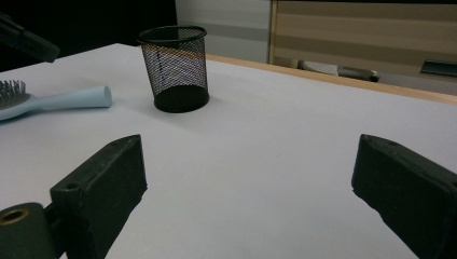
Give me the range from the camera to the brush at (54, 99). Approx. 32.9 cm.
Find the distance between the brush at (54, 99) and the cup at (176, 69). Approx. 18.8 cm.
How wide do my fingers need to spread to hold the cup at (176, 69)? Approx. 7.6 cm.
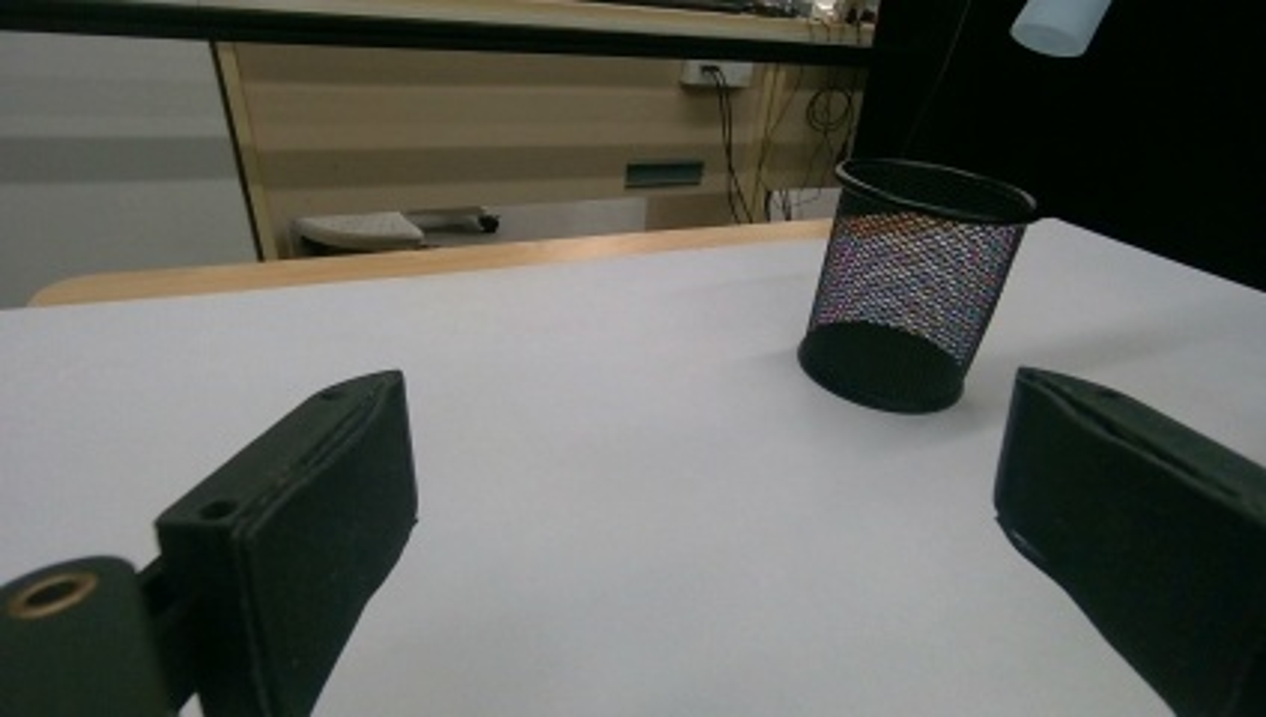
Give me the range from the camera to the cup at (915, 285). Approx. 27.5 cm.
